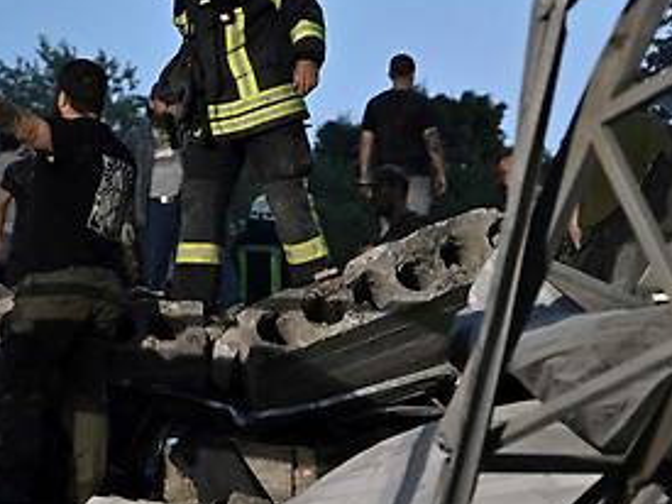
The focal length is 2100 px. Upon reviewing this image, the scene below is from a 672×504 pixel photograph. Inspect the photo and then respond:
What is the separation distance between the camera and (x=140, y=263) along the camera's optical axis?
38.6 ft

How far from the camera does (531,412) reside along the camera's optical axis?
4.76m

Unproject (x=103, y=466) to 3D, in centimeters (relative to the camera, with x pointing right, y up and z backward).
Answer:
(-97, -90, -883)

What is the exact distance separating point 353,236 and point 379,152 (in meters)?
5.81

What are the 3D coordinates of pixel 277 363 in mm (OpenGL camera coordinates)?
(-253, -479, -9100)

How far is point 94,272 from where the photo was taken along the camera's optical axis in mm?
8694

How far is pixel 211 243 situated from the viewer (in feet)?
31.2

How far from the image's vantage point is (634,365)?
4.58 m

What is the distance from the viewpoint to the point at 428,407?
350 inches

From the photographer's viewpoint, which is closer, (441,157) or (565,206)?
(565,206)

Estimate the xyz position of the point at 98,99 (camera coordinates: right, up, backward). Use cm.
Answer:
(-100, 64, -882)

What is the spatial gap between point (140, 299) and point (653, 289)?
363 cm

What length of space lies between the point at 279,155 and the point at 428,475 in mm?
2669

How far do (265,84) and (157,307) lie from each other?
1.10 metres

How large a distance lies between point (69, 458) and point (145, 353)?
0.60m

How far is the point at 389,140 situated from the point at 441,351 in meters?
4.16

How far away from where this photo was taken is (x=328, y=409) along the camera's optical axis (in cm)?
908

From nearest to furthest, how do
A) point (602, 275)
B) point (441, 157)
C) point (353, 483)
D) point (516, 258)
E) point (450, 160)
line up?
point (516, 258), point (353, 483), point (602, 275), point (441, 157), point (450, 160)

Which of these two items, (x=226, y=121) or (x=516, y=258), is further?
(x=226, y=121)

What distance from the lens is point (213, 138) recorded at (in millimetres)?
9251

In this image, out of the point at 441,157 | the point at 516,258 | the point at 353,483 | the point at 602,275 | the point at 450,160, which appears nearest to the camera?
the point at 516,258

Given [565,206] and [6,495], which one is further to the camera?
[6,495]

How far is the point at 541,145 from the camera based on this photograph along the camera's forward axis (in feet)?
14.5
